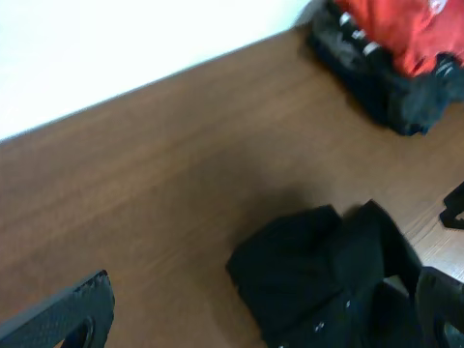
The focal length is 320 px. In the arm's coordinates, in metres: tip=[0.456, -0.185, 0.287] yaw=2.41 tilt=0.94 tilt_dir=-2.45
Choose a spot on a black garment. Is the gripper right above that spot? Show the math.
Black garment: at (309, 269)
Where the gripper would land: (214, 318)
Gap right in the image ≈ 0.095 m
Gap up in the image ≈ 0.047 m
Image right, in the arm's axes = (cos(yaw), sin(yaw)) = (cos(2.41), sin(2.41)) = (-0.744, 0.668)
Image up, in the arm's axes = (-sin(yaw), cos(yaw)) = (-0.668, -0.744)
Move = gap right · image right + gap up · image up = 0.095 · (-0.744, 0.668) + 0.047 · (-0.668, -0.744) = (-0.102, 0.028) m
Target = tip + move = (0.456, -0.185) + (-0.102, 0.028) = (0.354, -0.157) m
Length of the move = √((-0.102)² + 0.028²) = 0.106 m
Lined up (within 0.02 m)? 0.106 ≥ 0.02, so no
